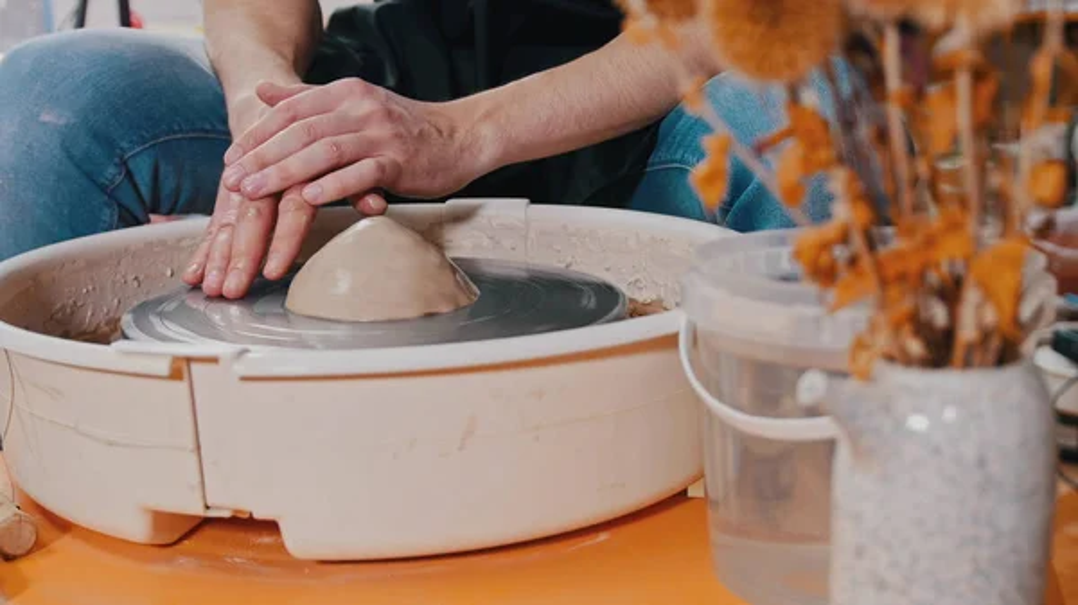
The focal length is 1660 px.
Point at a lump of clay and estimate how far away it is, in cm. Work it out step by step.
Pixel: (378, 277)
Opposite edges: (291, 282), (464, 275)
Size in the image = √((464 − 291)² + (282 − 275)²) = 173 px
Actual size ≈ 10.5 cm
Depth = focal length × actual size ÷ size in the image = 1660 × 10.5 ÷ 173 = 100.8 cm
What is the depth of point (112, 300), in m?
1.147
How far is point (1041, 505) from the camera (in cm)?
72.4
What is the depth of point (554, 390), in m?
0.879
